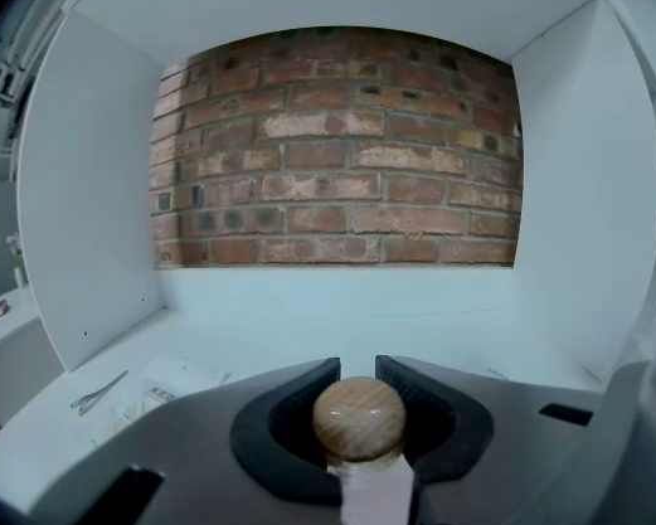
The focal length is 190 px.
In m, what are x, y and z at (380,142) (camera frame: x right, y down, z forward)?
(0.091, -0.218, 0.303)

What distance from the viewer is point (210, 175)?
342 mm

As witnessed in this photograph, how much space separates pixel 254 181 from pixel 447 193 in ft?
1.208

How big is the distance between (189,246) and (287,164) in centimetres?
27.8

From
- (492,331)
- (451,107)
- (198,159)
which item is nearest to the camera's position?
(492,331)

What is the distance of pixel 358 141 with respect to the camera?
0.307 m

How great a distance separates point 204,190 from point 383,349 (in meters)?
0.435

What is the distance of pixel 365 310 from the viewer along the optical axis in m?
0.300

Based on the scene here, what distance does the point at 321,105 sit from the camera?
0.294 metres

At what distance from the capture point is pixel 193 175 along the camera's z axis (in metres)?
0.345

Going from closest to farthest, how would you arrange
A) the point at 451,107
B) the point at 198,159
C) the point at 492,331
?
the point at 492,331
the point at 451,107
the point at 198,159

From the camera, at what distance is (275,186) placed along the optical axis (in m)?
0.339

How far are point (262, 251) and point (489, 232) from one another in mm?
475

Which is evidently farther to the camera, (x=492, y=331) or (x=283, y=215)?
(x=283, y=215)

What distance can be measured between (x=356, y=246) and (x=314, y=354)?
20.8cm

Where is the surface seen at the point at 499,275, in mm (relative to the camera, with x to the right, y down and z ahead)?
(311, 21, 266)

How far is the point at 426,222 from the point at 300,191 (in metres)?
0.243

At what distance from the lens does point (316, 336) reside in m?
0.263

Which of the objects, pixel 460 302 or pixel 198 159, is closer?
pixel 460 302

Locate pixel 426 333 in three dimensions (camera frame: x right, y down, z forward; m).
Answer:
(0.145, 0.106, 0.249)

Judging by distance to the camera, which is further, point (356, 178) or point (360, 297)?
point (356, 178)

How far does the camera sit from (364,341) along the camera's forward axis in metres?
0.245

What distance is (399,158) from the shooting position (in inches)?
12.07
